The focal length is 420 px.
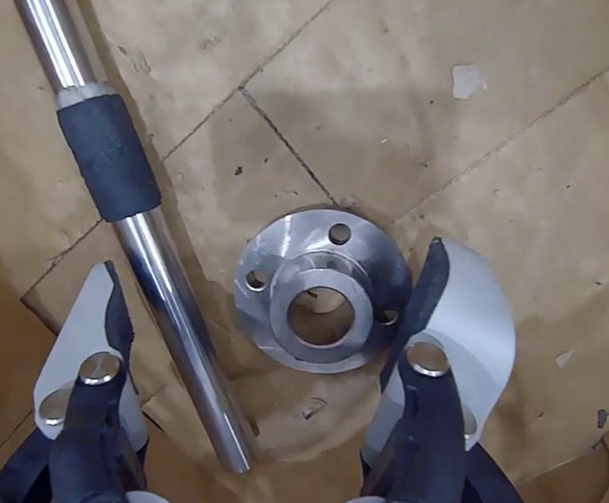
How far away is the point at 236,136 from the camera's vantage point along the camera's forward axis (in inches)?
15.82

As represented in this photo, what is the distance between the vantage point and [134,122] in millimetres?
397

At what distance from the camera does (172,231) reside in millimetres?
439

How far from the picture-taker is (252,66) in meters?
0.378

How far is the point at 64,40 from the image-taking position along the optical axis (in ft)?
1.117

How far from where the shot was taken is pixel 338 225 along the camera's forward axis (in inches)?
16.37

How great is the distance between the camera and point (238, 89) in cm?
38.6
